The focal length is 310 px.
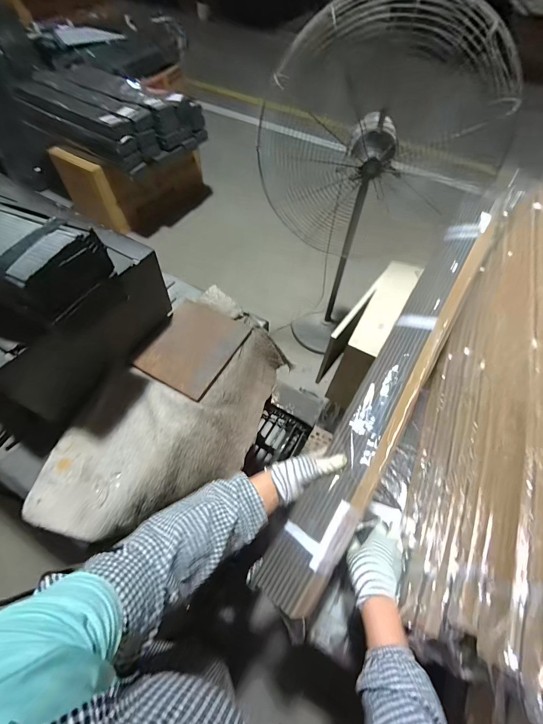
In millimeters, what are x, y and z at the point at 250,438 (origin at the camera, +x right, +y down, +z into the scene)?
(-41, 150, 603)

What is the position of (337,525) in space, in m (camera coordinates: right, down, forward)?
(0.103, 0.255, 0.478)

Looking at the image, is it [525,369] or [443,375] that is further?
[443,375]

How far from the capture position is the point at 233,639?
1.147 meters

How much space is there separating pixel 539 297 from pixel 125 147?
204.3 centimetres

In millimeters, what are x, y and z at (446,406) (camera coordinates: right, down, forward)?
(398, 102, 696)

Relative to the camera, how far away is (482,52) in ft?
2.564

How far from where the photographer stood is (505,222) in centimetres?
84.3

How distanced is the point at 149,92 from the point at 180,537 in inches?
100.04

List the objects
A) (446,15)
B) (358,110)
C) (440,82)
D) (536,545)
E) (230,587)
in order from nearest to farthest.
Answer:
(536,545) → (446,15) → (440,82) → (358,110) → (230,587)

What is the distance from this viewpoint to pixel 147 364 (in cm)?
62.7

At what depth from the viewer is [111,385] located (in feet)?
1.970

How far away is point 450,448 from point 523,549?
273 mm

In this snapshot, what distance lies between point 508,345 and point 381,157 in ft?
2.437

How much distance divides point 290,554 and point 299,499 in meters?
0.084

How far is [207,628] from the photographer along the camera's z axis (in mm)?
1124

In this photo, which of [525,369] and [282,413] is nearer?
[525,369]

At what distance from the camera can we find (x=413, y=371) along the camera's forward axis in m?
0.580

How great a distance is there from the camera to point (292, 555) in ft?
1.584

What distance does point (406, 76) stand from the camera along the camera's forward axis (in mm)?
884

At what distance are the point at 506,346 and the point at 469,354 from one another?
0.139 m

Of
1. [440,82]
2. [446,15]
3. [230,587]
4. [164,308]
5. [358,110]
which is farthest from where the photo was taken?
[230,587]
